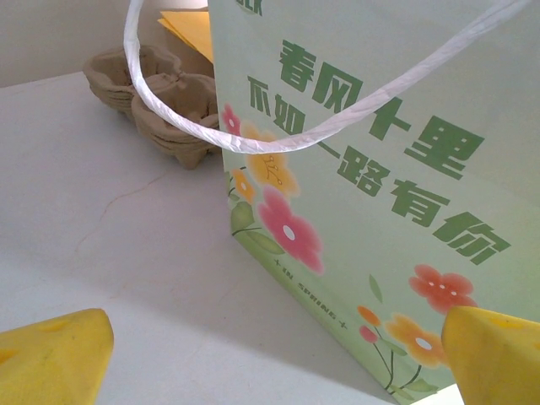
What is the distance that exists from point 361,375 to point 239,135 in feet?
0.675

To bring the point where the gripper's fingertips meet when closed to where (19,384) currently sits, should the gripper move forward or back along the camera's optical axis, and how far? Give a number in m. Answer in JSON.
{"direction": "back", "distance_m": 0.031}

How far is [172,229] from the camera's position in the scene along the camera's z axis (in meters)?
0.337

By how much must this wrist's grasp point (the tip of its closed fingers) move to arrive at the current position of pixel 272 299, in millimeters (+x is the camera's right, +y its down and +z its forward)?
(0, 52, 201)

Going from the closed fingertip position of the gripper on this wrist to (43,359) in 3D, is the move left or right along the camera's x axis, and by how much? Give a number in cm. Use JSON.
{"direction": "left", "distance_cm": 4.9}

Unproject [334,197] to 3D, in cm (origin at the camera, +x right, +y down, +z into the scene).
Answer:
(3.2, -0.3, 16.6)

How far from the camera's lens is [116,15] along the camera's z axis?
0.521 meters

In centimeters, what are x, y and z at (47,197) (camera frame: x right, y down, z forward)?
(-24.1, -0.5, 35.5)

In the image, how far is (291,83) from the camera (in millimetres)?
145

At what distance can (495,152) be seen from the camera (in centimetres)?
9.8

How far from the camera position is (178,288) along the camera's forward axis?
0.972 feet

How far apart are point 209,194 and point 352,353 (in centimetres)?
21.4

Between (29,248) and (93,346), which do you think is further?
(29,248)

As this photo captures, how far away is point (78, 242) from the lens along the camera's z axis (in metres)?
0.321

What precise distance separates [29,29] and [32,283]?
39.4cm

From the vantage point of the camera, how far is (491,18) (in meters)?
0.077

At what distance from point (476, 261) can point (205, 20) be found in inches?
21.29

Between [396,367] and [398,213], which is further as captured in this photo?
[396,367]

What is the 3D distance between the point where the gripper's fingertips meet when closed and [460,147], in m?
0.079

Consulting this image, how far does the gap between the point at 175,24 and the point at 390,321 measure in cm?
50.2

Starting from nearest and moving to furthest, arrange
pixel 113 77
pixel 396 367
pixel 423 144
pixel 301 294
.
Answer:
pixel 423 144 < pixel 396 367 < pixel 301 294 < pixel 113 77

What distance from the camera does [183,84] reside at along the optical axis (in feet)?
1.310

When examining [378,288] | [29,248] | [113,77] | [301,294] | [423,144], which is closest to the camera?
[423,144]

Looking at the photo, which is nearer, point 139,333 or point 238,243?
point 139,333

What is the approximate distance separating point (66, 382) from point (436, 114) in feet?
0.409

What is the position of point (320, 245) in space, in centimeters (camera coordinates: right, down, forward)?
(3.1, 2.7, 20.6)

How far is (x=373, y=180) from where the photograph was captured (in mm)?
139
